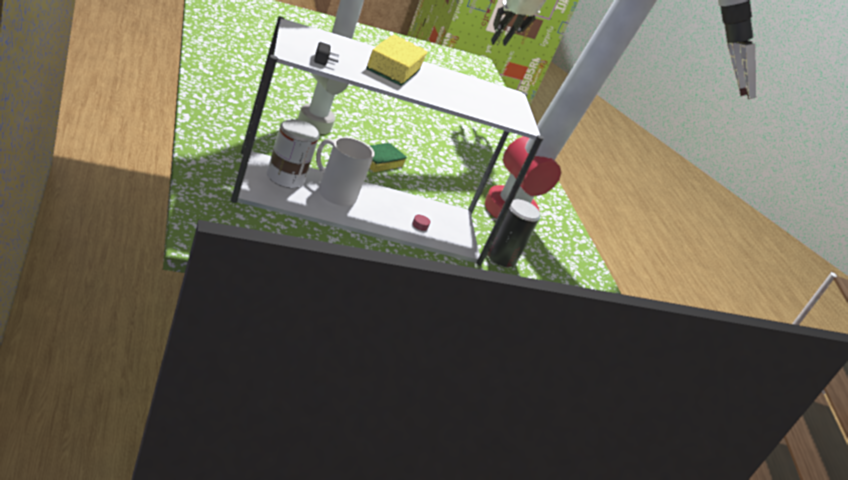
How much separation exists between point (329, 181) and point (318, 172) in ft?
0.317

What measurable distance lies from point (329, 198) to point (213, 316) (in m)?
0.686

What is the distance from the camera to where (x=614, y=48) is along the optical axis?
1.649m

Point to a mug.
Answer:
(344, 169)

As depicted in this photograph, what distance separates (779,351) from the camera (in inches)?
46.92

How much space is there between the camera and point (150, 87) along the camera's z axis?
123.04 inches

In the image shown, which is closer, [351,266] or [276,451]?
[351,266]

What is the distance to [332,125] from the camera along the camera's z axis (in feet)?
6.120

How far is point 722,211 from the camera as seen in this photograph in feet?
13.282

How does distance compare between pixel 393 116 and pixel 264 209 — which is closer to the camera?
pixel 264 209

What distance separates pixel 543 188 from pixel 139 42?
7.150 ft

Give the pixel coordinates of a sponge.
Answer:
(396, 60)

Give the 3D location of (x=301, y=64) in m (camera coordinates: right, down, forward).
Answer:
(-0.198, -0.284, 1.410)

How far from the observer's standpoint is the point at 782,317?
11.158 feet

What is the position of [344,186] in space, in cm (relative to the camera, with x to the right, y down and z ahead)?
(-14.7, -9.9, 161.7)

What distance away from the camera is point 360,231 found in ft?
5.255

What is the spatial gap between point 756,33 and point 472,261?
3.008 metres

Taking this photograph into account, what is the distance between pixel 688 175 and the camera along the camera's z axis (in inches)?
167.88

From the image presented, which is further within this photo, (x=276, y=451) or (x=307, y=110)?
(x=307, y=110)
